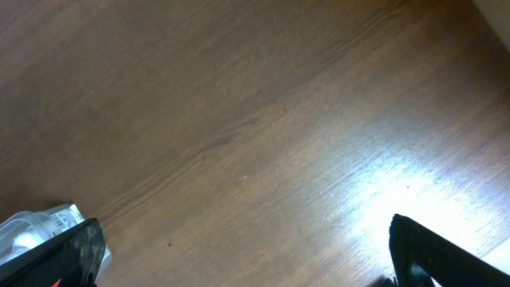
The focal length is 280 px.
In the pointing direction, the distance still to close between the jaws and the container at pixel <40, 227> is 18 cm.
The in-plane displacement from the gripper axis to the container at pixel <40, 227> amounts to 23 cm to the left and 17 cm down.
